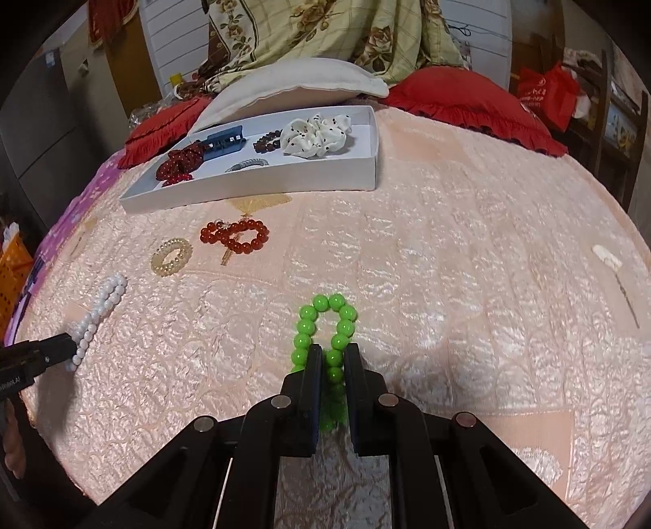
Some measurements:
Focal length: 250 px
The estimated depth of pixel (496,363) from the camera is 0.112 m.
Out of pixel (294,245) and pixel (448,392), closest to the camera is pixel (448,392).
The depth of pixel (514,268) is 0.147 m.
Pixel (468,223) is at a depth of 0.178 m.
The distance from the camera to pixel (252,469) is 0.049 m.
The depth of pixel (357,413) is 0.075 m.
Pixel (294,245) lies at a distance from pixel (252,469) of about 0.153 m.
